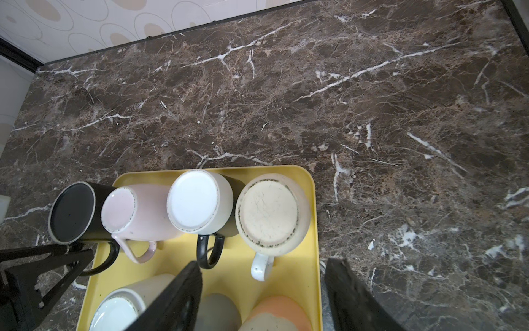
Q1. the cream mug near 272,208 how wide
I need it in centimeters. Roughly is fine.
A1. 8 cm

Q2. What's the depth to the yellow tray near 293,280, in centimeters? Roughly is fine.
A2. 26 cm

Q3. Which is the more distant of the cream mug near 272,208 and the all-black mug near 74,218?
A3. the all-black mug

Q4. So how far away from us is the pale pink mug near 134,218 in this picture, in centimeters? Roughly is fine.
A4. 22 cm

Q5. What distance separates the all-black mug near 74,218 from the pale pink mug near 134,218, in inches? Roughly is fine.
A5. 4 in

